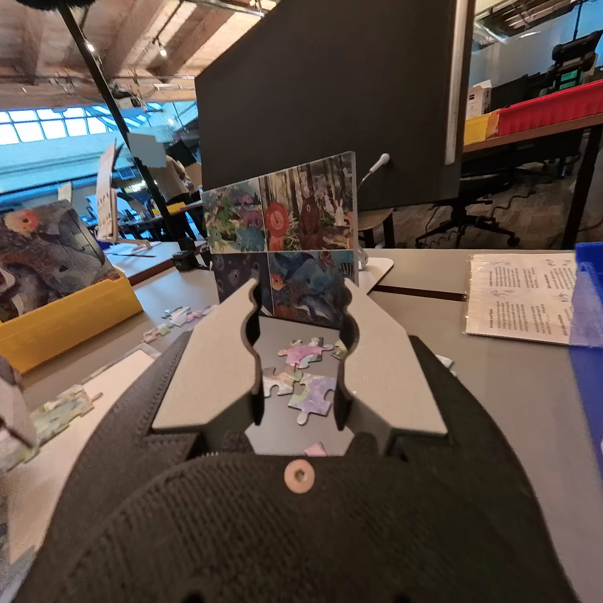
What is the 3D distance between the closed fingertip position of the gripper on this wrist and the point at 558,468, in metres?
0.214

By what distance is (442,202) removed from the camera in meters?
1.843

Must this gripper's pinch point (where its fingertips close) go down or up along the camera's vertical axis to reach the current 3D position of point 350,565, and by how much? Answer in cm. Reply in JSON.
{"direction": "down", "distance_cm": 5.6}

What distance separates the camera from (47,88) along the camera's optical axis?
446.5 cm

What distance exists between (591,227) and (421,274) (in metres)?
2.252

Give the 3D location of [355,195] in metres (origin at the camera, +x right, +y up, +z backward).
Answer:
(0.065, 0.127, -0.303)

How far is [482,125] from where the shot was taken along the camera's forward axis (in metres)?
1.153

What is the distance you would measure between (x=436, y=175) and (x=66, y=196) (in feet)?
9.012

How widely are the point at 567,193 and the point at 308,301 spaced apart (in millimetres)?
3314

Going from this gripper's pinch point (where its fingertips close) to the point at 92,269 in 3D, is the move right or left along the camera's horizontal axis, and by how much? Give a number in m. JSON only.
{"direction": "left", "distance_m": 0.479}

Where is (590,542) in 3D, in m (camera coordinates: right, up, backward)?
(0.159, -0.133, -0.139)

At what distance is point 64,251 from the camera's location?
561mm

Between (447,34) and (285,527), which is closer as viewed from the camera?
(285,527)

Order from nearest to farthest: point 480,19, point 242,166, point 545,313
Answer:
point 545,313 → point 242,166 → point 480,19

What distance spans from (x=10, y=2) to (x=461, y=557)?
230.82 inches

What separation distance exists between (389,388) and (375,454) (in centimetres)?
2.0

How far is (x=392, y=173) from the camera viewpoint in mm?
298

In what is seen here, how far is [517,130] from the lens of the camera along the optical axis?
3.669ft

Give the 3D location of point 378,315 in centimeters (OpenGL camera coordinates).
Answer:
(3.1, -0.6, -10.3)

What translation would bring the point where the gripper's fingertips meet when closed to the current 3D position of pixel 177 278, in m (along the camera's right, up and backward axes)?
(-0.383, 0.056, -0.631)

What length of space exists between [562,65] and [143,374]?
2.213m

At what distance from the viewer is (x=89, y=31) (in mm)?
3848

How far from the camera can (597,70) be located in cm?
356.8

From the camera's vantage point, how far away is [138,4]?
3.591 metres

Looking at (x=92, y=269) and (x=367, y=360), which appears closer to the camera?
(x=367, y=360)

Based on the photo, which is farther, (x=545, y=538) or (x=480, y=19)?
(x=480, y=19)

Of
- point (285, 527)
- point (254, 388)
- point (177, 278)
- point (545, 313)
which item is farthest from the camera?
point (177, 278)
